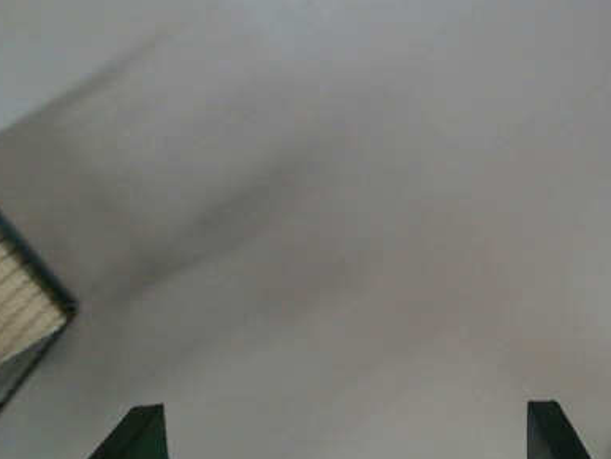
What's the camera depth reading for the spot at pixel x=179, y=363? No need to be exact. About 0.59 meters
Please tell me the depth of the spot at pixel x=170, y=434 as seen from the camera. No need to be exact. About 0.62 meters
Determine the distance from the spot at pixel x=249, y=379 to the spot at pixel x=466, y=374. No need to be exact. About 0.21 meters
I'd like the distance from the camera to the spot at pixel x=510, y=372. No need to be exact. About 0.60 meters
